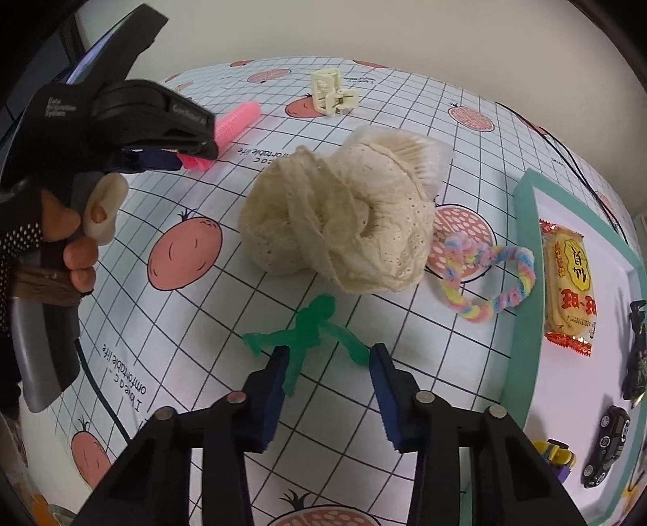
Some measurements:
<question>Check: the spot at x=115, y=281 nearer than 10 cm to camera? Reply YES or NO.</question>
<answer>NO</answer>
<question>the camera and the spot at x=291, y=249 less than 19 cm apart? Reply YES or NO.</question>
<answer>YES</answer>
<question>At what distance from the camera does the spot at x=454, y=331 appear? Use a full sentence.</question>
<answer>From where the picture was taken, the spot at x=454, y=331 is about 13.1 cm away.</answer>
<question>How far do you reckon the spot at x=238, y=270 is from the spot at x=115, y=281? Use a full sentence.</question>
<answer>The spot at x=115, y=281 lies at a distance from the spot at x=238, y=270 of about 12.7 cm.</answer>
<question>How far from the camera would you say the spot at x=341, y=250 is? Use a full sentence.</question>
<answer>The spot at x=341, y=250 has a depth from the camera of 11.4 cm.</answer>
<question>If you measured straight from the spot at x=454, y=331 to the spot at x=341, y=250 with a ruler, what would you get? Use a full sentence.</question>
<answer>The vector from the spot at x=454, y=331 to the spot at x=341, y=250 has a length of 8.2 cm.</answer>
